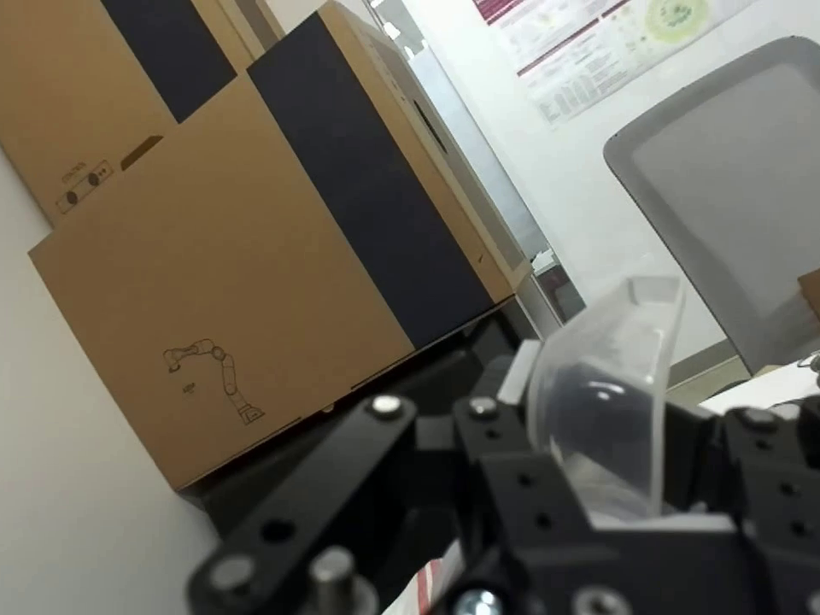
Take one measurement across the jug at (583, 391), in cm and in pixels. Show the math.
Physical size ≈ 3.0 cm
Endpoints: (528, 386), (665, 400)
Size in pixels = √((665 − 528)² + (400 − 386)²) = 138 px
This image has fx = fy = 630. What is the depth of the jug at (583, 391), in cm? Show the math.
Depth = focal length × physical size ÷ size in pixels = 630 × 3.0 ÷ 138 = 13.7 cm
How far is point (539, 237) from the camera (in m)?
3.61
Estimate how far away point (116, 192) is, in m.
1.15
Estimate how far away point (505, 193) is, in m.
3.62
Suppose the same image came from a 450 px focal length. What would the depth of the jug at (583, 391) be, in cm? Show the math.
Depth = focal length × physical size ÷ size in pixels = 450 × 3.0 ÷ 138 = 9.8 cm
